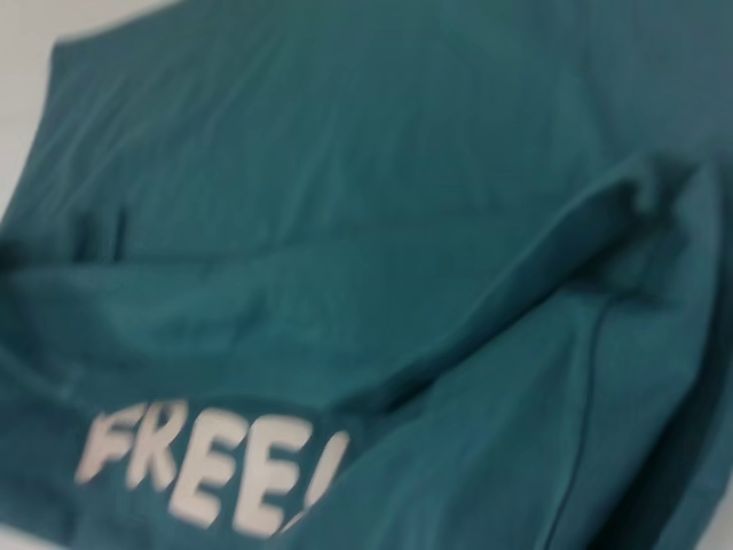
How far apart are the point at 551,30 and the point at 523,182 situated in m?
0.092

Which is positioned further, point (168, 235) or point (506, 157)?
point (168, 235)

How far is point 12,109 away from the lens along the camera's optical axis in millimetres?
637

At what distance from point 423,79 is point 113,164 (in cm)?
24.5

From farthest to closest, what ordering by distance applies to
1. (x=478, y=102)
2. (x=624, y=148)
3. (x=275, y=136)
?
(x=275, y=136) → (x=478, y=102) → (x=624, y=148)

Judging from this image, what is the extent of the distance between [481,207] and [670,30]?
0.121m

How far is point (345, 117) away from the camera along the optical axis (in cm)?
41.4

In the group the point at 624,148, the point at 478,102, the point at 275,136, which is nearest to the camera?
the point at 624,148

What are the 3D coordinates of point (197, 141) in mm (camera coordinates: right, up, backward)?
(-120, 92, -474)

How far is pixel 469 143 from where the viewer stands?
0.362 meters

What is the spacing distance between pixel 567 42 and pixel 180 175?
0.258 metres

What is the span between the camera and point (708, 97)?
0.308 metres

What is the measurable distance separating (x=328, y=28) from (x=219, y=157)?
111 millimetres

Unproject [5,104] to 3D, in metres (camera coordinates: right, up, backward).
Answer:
(-0.342, 0.160, -0.649)

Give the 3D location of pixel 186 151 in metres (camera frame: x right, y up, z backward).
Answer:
(-0.128, 0.086, -0.475)

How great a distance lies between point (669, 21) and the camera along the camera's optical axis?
33.5cm

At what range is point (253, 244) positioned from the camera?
40.4 centimetres

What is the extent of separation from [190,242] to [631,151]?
0.260 metres

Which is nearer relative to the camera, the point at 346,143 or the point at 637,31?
the point at 637,31

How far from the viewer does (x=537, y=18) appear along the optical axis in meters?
0.377

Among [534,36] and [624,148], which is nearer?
[624,148]

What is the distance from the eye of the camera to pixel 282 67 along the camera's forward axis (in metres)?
0.465

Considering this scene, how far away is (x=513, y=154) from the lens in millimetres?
346
